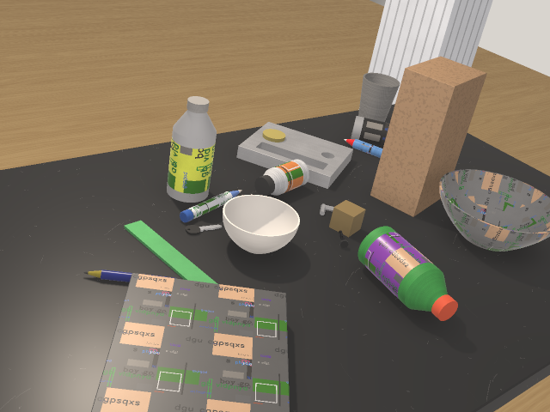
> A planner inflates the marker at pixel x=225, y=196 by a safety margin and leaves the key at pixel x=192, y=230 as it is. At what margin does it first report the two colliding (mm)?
~7 millimeters
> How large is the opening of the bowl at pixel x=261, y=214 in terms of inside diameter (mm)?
~99 millimeters
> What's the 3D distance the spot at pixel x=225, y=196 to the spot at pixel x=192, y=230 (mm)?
~93 millimeters
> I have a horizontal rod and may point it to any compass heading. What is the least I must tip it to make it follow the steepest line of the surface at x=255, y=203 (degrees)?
~76°
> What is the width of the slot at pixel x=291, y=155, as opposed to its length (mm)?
~27 millimeters
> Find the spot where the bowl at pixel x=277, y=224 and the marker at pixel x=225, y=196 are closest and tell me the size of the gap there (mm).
~49 millimeters
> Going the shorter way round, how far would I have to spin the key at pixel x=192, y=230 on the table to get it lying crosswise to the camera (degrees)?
~26°
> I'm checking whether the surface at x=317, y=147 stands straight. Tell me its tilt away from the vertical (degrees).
~90°
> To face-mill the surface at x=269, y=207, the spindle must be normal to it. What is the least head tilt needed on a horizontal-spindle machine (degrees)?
~15°
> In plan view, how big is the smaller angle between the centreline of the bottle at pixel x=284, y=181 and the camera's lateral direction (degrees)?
~48°
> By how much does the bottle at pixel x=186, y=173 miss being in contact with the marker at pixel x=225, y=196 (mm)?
~16 millimeters
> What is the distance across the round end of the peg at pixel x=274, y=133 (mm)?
~40 millimeters
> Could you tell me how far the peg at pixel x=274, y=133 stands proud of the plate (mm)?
~6 millimeters
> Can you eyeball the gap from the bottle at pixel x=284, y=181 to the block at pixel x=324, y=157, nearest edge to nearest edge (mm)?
~12 millimeters
